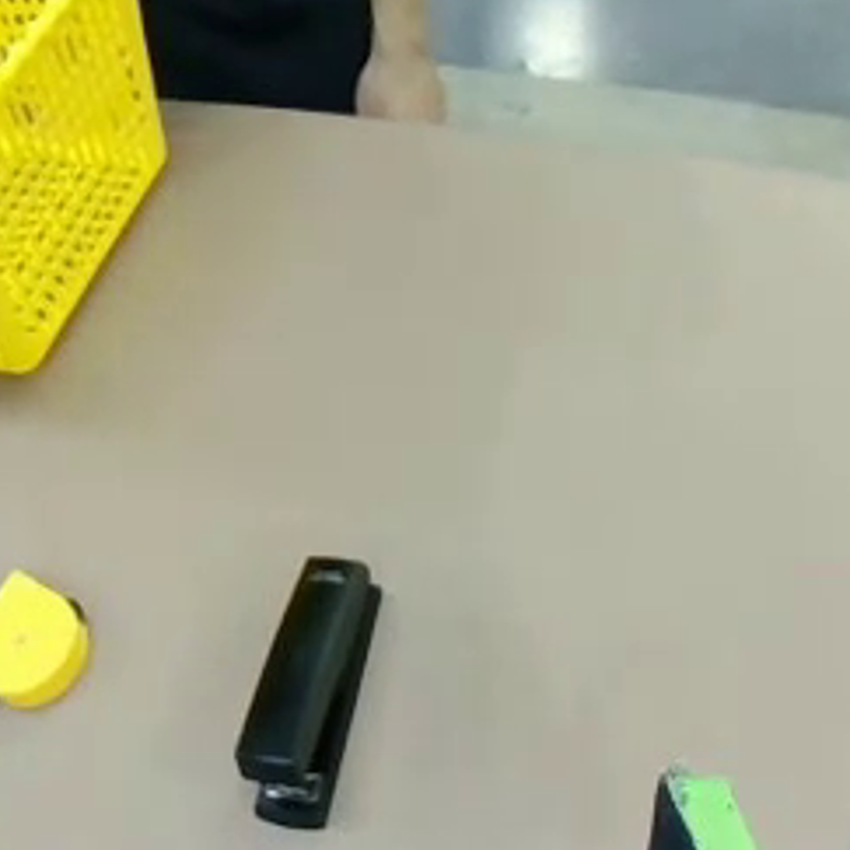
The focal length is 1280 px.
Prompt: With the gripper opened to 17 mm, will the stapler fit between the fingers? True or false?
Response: false

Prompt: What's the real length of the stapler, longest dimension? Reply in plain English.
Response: The estimate for the length of the stapler is 119 mm.

